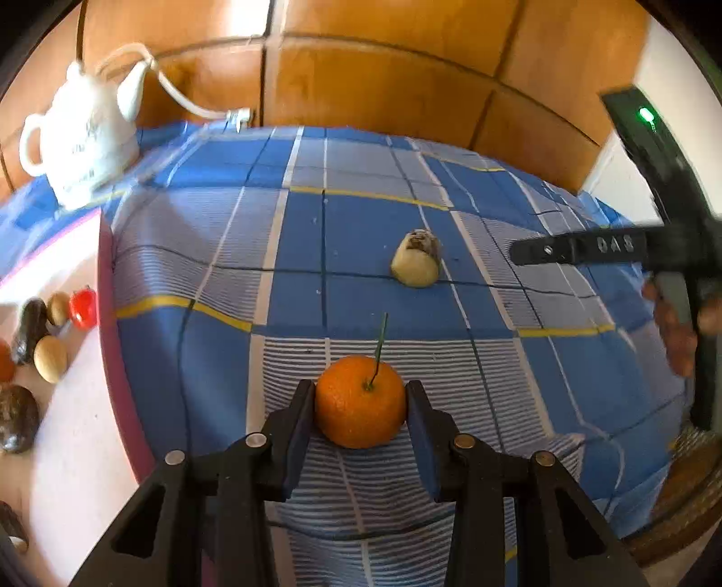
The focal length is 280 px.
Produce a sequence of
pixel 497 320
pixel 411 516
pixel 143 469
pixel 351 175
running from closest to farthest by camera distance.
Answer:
pixel 143 469, pixel 411 516, pixel 497 320, pixel 351 175

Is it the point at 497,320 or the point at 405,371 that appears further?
the point at 497,320

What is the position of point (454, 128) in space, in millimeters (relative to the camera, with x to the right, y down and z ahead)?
(179, -347, 408)

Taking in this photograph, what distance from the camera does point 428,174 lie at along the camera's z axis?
1.035ft

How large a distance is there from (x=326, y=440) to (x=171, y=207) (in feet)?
0.767

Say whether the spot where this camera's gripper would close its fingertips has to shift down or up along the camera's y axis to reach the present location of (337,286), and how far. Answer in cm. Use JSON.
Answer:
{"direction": "up", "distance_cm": 5.3}

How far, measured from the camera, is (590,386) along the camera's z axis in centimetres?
16.4

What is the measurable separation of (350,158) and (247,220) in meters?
0.172

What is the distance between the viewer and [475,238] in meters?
0.249

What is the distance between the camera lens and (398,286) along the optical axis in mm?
190

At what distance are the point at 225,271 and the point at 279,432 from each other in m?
0.127

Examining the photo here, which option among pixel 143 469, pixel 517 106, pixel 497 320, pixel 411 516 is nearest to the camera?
pixel 143 469

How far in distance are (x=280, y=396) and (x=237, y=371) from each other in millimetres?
25

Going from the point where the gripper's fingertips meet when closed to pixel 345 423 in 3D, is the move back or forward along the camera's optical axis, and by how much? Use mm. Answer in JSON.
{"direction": "back", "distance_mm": 32}

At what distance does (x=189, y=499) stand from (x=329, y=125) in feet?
1.650

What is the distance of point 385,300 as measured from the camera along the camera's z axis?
7.07 inches

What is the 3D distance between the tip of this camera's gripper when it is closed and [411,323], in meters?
0.061

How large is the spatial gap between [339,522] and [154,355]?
122mm

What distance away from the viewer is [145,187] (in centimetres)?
20.4

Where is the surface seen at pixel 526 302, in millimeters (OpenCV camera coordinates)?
(145, -11, 208)

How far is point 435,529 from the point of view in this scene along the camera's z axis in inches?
3.57

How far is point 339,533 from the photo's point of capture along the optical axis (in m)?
0.085

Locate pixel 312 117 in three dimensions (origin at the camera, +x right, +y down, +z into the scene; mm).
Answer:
(-76, -330, 374)

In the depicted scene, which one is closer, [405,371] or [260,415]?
[260,415]

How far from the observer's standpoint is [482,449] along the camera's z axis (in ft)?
0.228

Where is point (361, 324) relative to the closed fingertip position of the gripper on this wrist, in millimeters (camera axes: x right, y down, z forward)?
(2, -29, 34)
